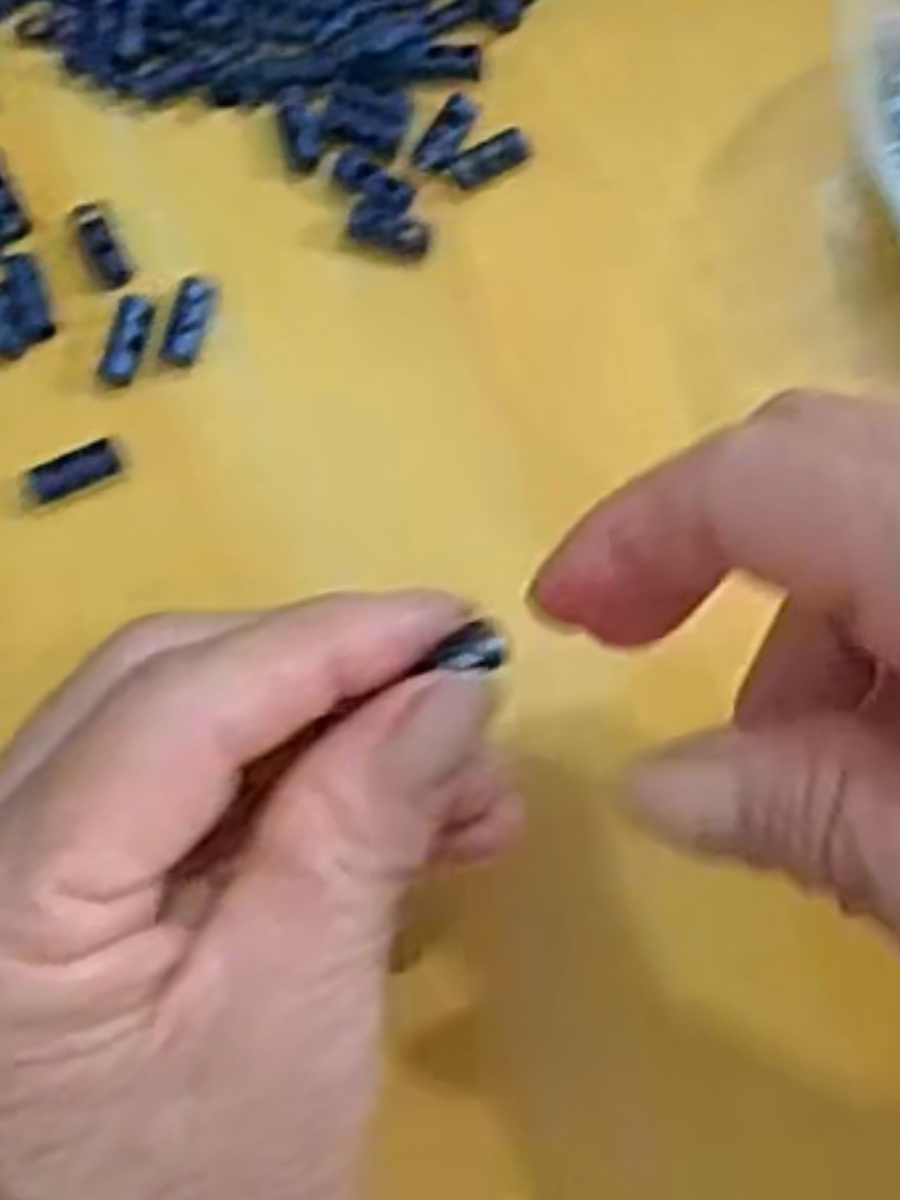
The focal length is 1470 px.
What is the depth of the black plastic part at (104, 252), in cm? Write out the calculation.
Endpoints: (81, 207), (121, 288)
Actual size ≈ 1.9 cm
Apparent size = √((121 − 81)² + (288 − 207)²) = 90 px
Depth = focal length × actual size ÷ apparent size = 1470 × 1.9 ÷ 90 = 31.0 cm
